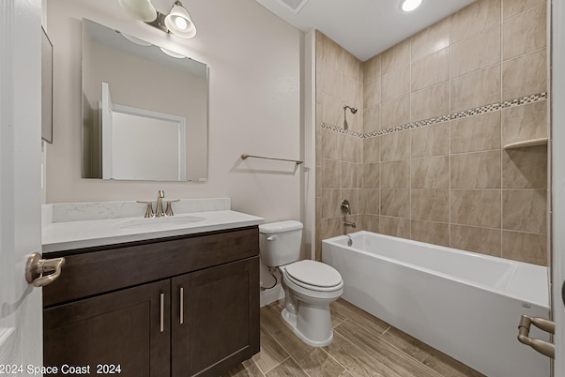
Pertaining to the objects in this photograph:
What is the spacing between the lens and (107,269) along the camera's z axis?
838 millimetres

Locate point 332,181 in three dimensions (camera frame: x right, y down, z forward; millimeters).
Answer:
(548, -77, 2237)

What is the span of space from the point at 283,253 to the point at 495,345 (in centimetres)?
134

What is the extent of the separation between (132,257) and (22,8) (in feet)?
2.59

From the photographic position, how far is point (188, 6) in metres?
1.49

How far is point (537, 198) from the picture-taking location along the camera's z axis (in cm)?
144

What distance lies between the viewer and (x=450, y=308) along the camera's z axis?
129cm

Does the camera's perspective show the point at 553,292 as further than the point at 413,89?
No

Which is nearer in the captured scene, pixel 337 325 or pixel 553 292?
pixel 553 292

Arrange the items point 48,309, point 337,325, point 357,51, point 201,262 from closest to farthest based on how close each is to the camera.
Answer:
point 48,309, point 201,262, point 337,325, point 357,51

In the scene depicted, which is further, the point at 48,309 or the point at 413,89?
the point at 413,89

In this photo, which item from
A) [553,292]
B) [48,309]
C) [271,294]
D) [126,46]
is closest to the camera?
[553,292]

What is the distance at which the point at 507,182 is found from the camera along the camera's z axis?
1559 millimetres

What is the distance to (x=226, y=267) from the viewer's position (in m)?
1.12

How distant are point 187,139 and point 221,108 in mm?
358

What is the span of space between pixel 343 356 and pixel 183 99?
79.5 inches

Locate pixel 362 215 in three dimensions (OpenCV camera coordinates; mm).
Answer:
(1002, 329, 2565)

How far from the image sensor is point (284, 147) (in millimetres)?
2009

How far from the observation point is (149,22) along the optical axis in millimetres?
1323

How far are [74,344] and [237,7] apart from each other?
2258mm

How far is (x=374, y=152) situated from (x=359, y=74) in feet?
3.22

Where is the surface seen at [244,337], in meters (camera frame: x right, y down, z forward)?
(-0.21, 0.84, 1.20)

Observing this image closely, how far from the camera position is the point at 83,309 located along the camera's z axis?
0.80 m
